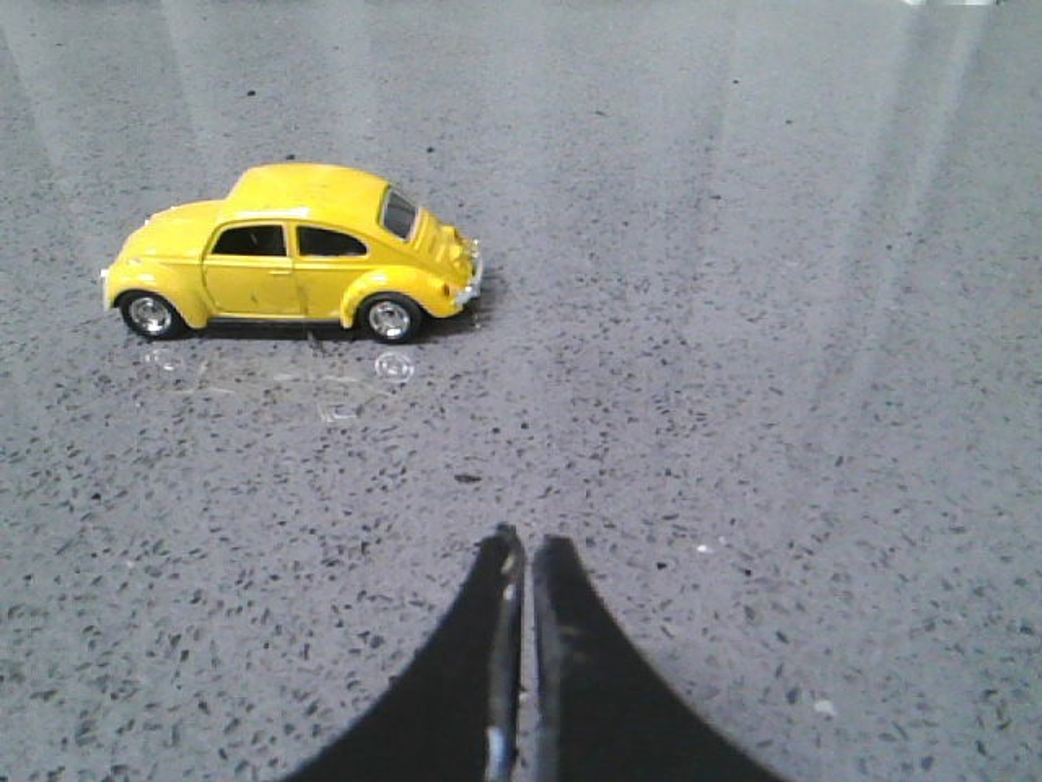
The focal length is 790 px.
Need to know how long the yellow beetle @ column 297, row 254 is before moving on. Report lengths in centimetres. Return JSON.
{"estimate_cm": 10.6}

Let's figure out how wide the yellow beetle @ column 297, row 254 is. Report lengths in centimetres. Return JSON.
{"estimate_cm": 4.9}

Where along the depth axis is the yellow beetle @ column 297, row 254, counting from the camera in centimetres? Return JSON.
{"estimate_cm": 22.4}

